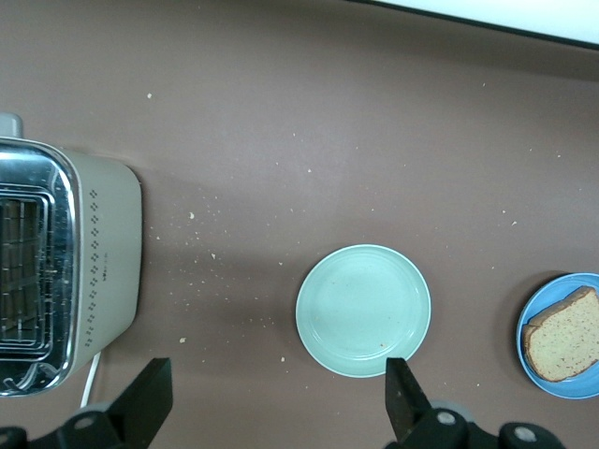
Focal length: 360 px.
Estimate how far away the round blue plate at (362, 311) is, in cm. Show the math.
Actual size ≈ 19.9 cm
Edges: (304, 344), (421, 275)
Apparent size = √((421 − 304)² + (344 − 275)²) = 136 px
Depth = focal length × actual size ÷ apparent size = 360 × 19.9 ÷ 136 = 52.7 cm
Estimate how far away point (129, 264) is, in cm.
47.0
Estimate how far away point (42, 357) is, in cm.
34.2
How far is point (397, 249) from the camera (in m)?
0.544
